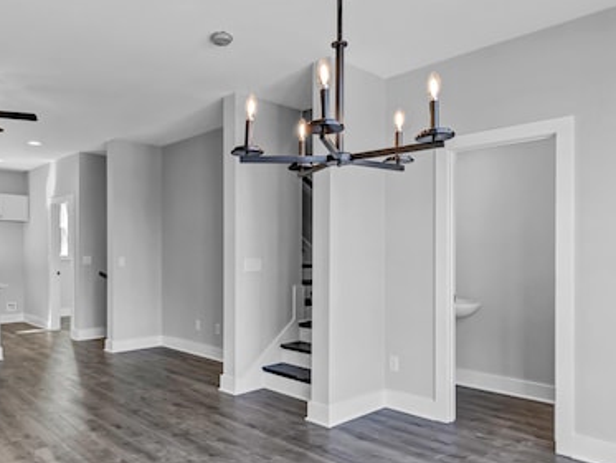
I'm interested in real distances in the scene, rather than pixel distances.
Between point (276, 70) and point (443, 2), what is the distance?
56.0 inches

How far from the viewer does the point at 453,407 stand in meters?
4.08

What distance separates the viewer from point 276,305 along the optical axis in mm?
5196

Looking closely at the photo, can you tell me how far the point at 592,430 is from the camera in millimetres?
3393

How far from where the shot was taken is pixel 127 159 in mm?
6675

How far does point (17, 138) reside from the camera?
246 inches

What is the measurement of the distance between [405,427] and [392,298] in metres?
1.00

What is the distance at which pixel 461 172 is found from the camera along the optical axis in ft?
17.6

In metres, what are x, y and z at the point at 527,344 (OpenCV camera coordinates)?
(1.91, 1.01, 4.87)

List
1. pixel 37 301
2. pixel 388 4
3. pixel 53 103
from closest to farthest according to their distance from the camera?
pixel 388 4 < pixel 53 103 < pixel 37 301

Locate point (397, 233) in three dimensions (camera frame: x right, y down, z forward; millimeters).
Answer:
(699, 26, 4368)

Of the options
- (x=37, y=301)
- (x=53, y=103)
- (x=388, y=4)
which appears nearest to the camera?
(x=388, y=4)

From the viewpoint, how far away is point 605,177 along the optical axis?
3.42 m

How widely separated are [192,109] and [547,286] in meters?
3.69

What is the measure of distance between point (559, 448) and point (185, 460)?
2347 millimetres

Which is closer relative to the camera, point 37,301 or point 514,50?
point 514,50

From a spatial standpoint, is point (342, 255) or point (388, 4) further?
point (342, 255)

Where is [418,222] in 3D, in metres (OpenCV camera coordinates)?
(0.84, -0.06, 4.24)

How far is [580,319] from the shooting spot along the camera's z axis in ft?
11.4

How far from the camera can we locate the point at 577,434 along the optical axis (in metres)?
3.44

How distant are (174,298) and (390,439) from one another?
3.88 metres

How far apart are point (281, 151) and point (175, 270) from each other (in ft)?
8.00

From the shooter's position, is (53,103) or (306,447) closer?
(306,447)
